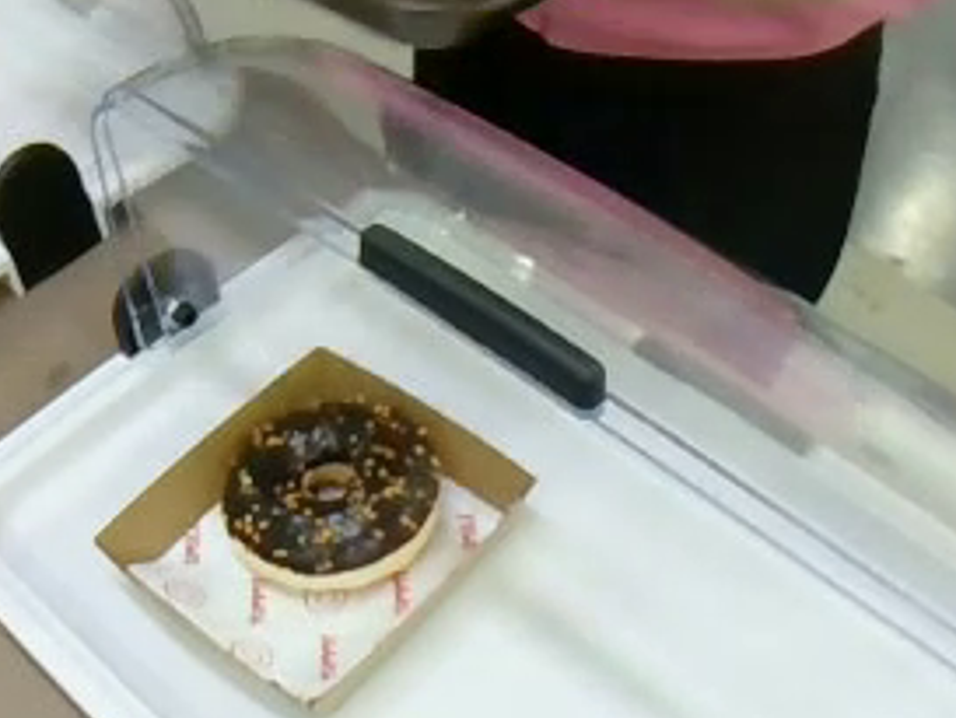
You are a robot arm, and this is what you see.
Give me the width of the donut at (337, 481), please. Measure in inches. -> 3.6 inches
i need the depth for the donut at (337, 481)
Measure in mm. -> 537 millimetres
